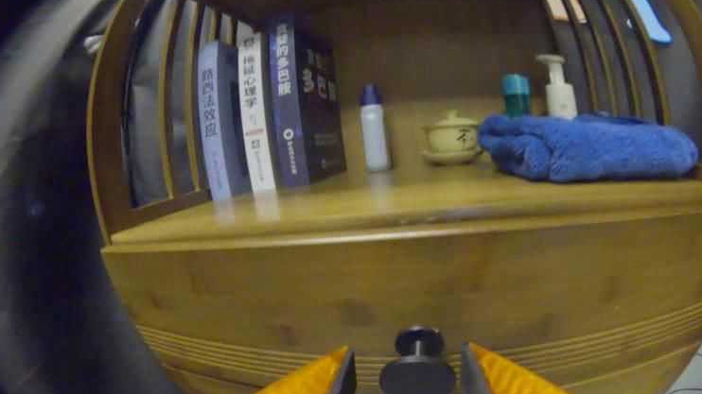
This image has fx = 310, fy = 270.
How far into the scene is the small lidded teacup near column 451, row 138, counting from the camera?
Options: 2.8 inches | 4.9 inches | 15.0 inches | 8.6 inches
15.0 inches
Not the pixel distance, the real one: how far is the folded blue towel near column 588, row 145 from the small lidded teacup near column 451, row 138?
Options: 17.7 inches | 8.7 inches | 2.1 inches | 4.3 inches
8.7 inches
Given the dark round drawer knob near column 417, row 367 and the teal bottle near column 517, row 94, return the one farther from the camera.
Options: the dark round drawer knob | the teal bottle
the teal bottle
How far is the countertop near column 401, row 204 from me, looking through this camera?
Options: 21.8 inches | 12.3 inches | 38.8 inches | 6.9 inches
6.9 inches
Tell me the distance from the camera to the folded blue towel near column 588, row 145.
Options: 13.8 inches | 6.5 inches
6.5 inches
